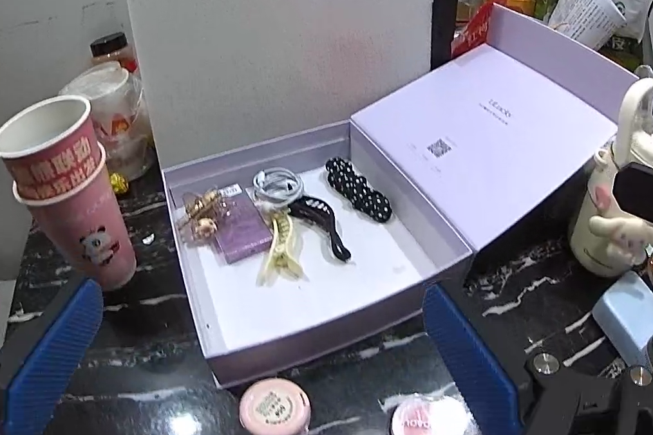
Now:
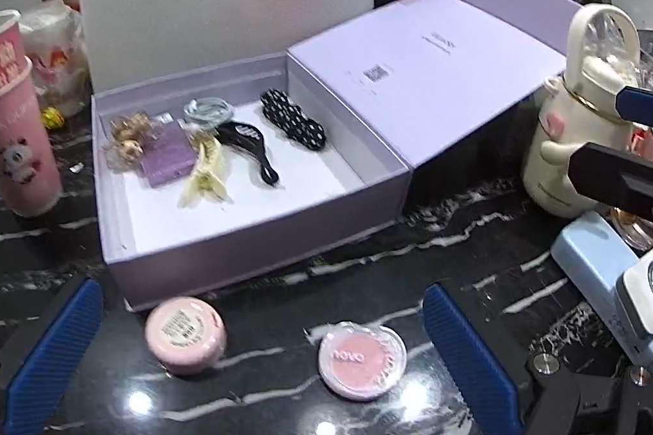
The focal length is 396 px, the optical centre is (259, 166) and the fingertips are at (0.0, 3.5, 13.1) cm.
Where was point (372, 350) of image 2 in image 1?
[438, 417]
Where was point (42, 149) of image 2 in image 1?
[119, 231]
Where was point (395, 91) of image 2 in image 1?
[458, 167]
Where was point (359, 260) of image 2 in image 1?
[425, 332]
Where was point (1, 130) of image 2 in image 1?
[81, 222]
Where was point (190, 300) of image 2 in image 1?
[280, 381]
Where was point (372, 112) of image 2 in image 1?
[437, 191]
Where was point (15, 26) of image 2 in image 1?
[87, 117]
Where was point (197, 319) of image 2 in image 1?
[287, 399]
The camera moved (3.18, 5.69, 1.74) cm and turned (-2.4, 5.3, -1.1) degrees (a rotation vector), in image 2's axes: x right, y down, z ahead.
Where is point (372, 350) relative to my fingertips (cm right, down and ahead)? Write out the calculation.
Same point in image 1: (438, 417)
Lens distortion: too large to triangulate
Estimated depth ≈ 22.0 cm
Right of the camera ≈ 7.1 cm
Down from the camera ≈ 11.5 cm
Offset = (right, down, depth) − fingertips = (7.1, 11.5, 22.0) − (0.0, 3.5, 13.1) = (7.1, 8.0, 8.9) cm
Between the fingers? no
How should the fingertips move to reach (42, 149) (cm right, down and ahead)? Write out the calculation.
Same point in image 1: (119, 231)
Lens distortion: too large to triangulate
Estimated depth ≈ 30.9 cm
Right of the camera ≈ -18.9 cm
Down from the camera ≈ -1.4 cm
Offset = (right, down, depth) − fingertips = (-18.9, -1.4, 30.9) − (0.0, 3.5, 13.1) = (-18.9, -4.9, 17.8) cm
Between the fingers? no
